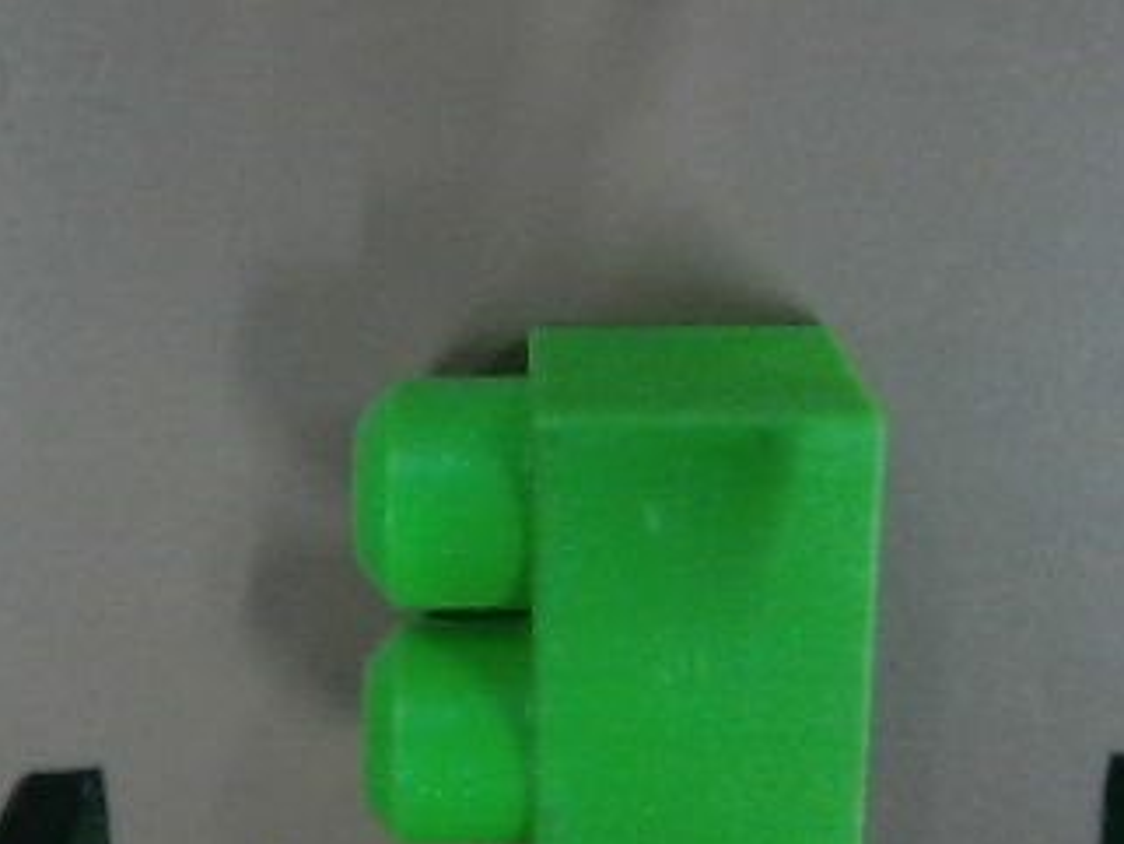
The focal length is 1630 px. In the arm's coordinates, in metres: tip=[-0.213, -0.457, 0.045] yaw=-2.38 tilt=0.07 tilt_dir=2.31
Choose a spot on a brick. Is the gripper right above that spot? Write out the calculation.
Brick: at (698, 635)
Where the gripper would land: (583, 701)
Offset right in the picture ≈ 0.013 m
Offset up in the picture ≈ 0.007 m
Picture right, in the arm's axes = (cos(yaw), sin(yaw)) = (cos(-2.38), sin(-2.38)) = (-0.724, -0.690)
Picture up, in the arm's axes = (-sin(yaw), cos(yaw)) = (0.690, -0.724)
Move = offset right × picture right + offset up × picture up = 0.013 × (-0.724, -0.690) + 0.007 × (0.690, -0.724) = (-0.005, -0.014) m
Target = tip + move = (-0.213, -0.457) + (-0.005, -0.014) = (-0.218, -0.471) m
Length of the move = √((-0.005)² + (-0.014)²) = 0.015 m
Lined up (within 0.02 m)? 0.015 < 0.02, so yes
